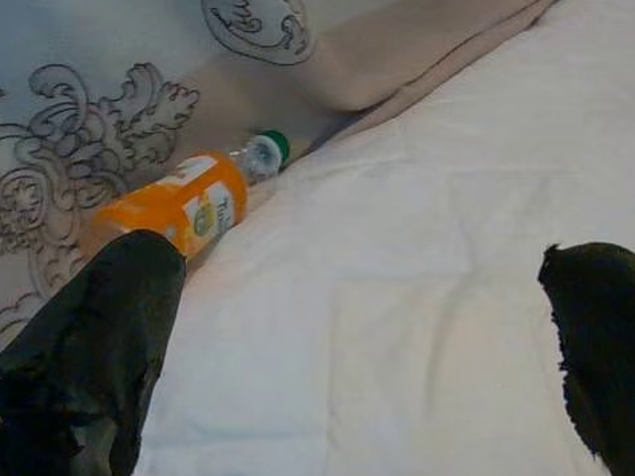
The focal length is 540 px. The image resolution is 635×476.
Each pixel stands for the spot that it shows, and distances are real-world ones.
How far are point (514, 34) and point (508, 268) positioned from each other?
35.2 cm

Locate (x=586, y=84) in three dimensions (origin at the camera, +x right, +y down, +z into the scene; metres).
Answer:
(0.257, -0.147, 0.515)

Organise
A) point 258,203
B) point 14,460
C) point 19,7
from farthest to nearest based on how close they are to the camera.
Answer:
point 258,203 → point 19,7 → point 14,460

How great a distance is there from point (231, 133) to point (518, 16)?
393mm

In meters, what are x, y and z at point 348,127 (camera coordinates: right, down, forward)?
(0.024, -0.088, 0.436)

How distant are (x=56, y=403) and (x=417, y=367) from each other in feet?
0.812

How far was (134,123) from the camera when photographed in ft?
0.995

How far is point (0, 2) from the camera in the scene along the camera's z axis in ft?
0.774

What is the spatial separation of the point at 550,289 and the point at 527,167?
342mm

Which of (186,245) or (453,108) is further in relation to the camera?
(453,108)

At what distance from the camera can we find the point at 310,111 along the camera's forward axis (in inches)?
15.78

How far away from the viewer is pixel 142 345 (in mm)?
82

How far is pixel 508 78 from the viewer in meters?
0.522

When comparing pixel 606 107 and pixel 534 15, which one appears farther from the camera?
pixel 534 15

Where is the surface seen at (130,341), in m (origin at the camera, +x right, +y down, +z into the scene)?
(-0.026, 0.014, 0.077)

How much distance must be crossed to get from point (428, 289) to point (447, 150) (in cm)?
15.0

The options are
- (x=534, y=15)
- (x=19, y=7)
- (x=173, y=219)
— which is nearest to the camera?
(x=19, y=7)

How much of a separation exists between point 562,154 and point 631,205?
2.68 inches

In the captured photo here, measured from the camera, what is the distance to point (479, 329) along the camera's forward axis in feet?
1.003

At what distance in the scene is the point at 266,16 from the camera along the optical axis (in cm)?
33.3

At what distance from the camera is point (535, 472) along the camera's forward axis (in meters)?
0.252

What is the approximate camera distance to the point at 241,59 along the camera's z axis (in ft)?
1.104
